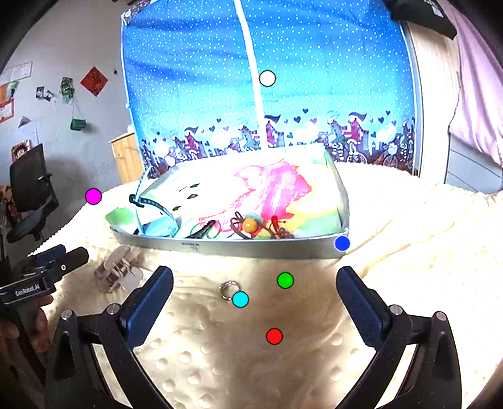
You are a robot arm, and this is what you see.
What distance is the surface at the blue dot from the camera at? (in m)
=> 0.164 meters
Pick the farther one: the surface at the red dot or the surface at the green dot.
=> the surface at the green dot
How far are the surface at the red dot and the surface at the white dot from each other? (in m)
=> 0.846 meters
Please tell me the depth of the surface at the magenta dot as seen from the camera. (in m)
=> 1.659 meters
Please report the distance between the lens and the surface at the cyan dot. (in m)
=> 0.171 meters
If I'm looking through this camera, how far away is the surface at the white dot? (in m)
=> 0.665 meters
